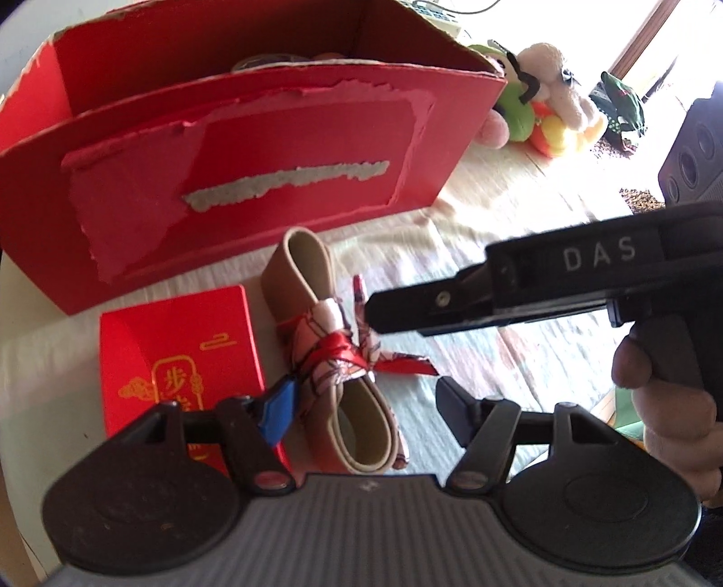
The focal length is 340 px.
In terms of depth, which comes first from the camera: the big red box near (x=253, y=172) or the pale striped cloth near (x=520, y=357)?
the big red box
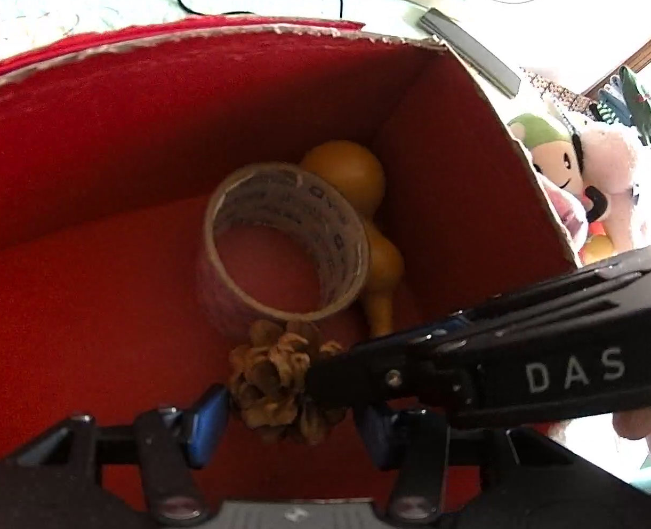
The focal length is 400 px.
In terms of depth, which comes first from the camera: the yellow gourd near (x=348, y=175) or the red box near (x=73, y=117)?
the red box
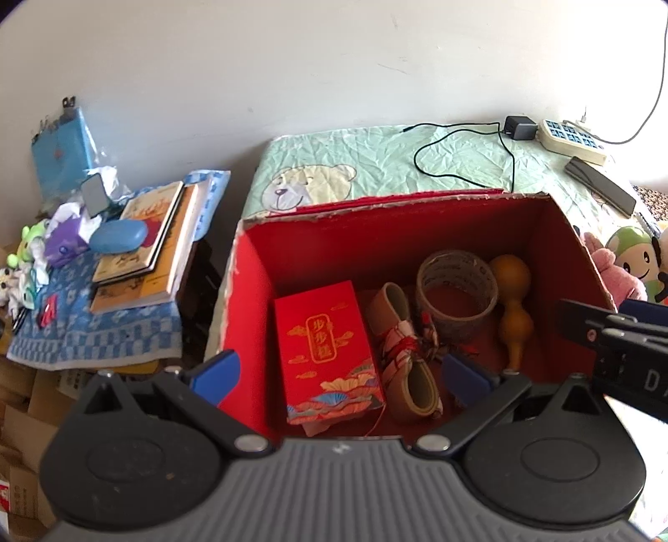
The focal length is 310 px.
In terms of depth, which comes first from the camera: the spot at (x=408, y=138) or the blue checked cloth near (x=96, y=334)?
the blue checked cloth near (x=96, y=334)
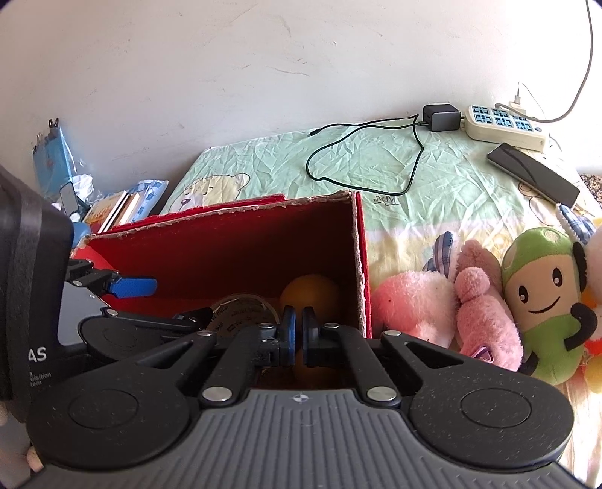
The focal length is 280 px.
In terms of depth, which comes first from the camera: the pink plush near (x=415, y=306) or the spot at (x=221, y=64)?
the pink plush near (x=415, y=306)
